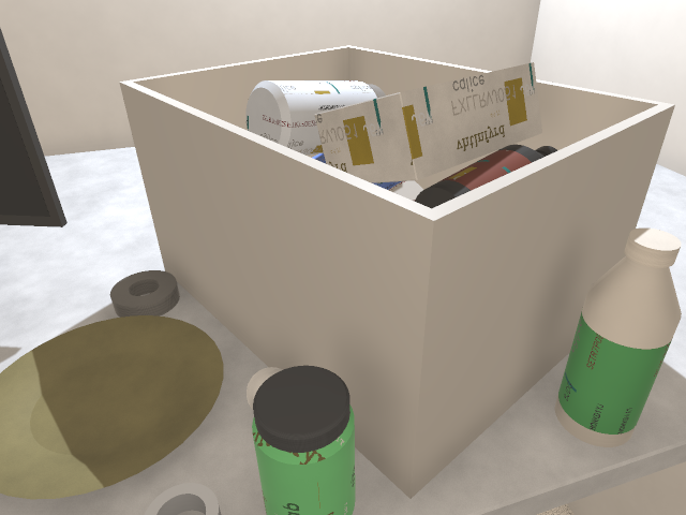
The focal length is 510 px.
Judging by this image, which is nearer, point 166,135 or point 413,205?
point 413,205

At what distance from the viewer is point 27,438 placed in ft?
1.321

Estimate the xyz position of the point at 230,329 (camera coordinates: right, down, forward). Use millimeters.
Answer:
(-113, 73, 513)

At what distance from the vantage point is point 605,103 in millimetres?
438

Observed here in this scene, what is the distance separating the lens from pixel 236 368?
47.1cm

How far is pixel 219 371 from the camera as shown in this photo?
448 millimetres

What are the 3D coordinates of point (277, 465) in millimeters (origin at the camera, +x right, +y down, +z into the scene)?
(-37, 118, 288)

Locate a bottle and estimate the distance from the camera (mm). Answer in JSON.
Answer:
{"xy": [621, 341], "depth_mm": 338}

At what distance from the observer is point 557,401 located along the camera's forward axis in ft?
1.355

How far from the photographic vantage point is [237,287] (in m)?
0.459

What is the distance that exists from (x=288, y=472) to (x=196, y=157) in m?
0.263

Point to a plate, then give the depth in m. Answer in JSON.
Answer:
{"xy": [92, 407], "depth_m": 0.430}

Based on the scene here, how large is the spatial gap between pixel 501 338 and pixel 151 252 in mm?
469

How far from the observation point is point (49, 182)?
1.571ft

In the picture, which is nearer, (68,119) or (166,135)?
(166,135)

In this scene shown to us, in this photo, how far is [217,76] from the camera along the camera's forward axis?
1.818ft

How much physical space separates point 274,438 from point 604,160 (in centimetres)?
28.6

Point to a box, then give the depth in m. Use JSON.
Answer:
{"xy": [432, 126], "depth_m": 0.367}

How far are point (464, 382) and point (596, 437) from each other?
13.3 cm
